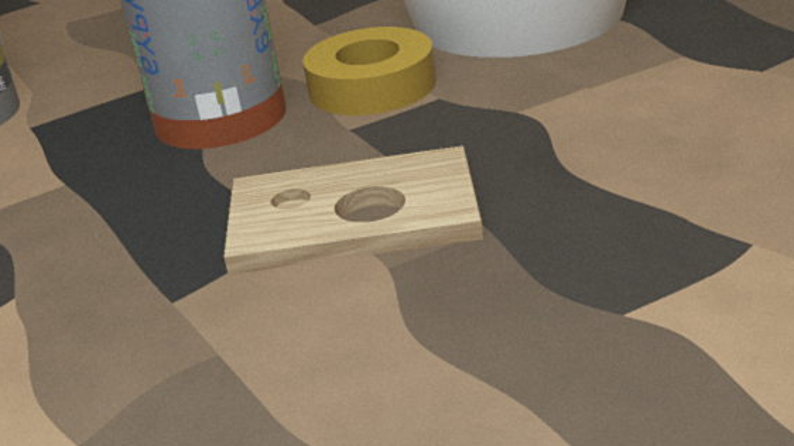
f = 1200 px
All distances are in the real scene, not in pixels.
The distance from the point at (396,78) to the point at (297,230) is 0.128 m.
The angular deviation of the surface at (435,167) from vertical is 90 deg.
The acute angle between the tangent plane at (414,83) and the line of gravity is 0 deg.
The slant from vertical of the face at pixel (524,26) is 13 deg.
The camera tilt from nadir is 60 deg.
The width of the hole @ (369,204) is 0.029 m.
